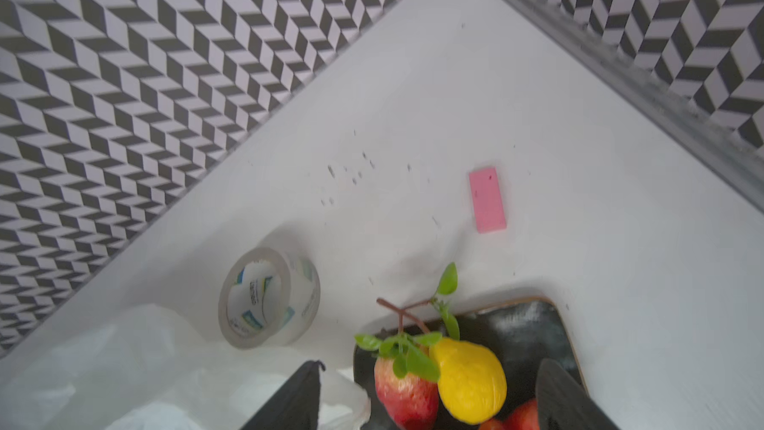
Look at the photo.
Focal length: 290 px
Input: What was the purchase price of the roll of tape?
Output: The price of the roll of tape cannot be determined from the photo.
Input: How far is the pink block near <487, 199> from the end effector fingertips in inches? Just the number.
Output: 9
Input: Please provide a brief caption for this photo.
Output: Gripper above fruit on a white table
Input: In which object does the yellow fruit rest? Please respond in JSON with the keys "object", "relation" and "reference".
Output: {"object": "yellow fruit", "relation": "in", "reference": "dark tray"}
